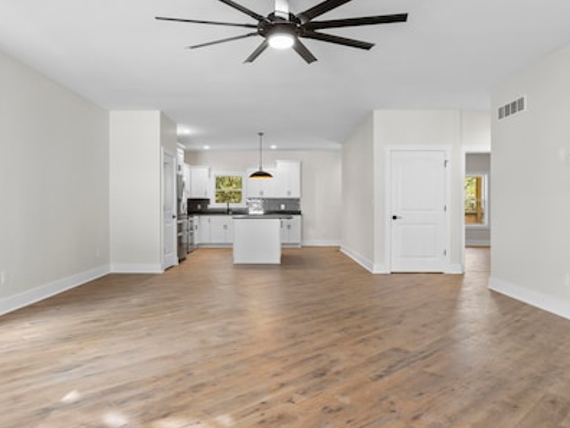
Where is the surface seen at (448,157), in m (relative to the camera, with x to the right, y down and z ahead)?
(2.73, -0.94, 6.97)

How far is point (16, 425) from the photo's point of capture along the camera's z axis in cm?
204

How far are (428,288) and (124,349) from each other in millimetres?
4001

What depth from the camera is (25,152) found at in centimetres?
465

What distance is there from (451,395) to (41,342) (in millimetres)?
3090

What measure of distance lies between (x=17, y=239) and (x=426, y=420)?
4472 mm

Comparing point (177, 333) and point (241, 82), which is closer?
point (177, 333)

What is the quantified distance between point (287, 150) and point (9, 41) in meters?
8.21

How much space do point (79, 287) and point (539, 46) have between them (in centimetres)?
627

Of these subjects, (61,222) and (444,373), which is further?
(61,222)

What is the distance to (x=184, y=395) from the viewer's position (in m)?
2.37

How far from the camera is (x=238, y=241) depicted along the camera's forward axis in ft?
27.0

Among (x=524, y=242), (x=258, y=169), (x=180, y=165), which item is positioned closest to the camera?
(x=524, y=242)

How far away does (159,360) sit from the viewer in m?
2.92

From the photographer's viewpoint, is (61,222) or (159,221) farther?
(159,221)

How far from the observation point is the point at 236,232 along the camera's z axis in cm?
824

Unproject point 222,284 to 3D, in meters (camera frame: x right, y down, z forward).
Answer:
(-0.91, 1.02, 5.97)

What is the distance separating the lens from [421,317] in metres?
4.13

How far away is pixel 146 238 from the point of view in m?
7.03

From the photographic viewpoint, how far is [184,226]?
9204 mm

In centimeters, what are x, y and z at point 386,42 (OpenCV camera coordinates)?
(101, -171, 416)

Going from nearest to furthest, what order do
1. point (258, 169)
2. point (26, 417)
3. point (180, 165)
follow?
point (26, 417) → point (180, 165) → point (258, 169)

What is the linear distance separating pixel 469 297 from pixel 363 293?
1.27 metres
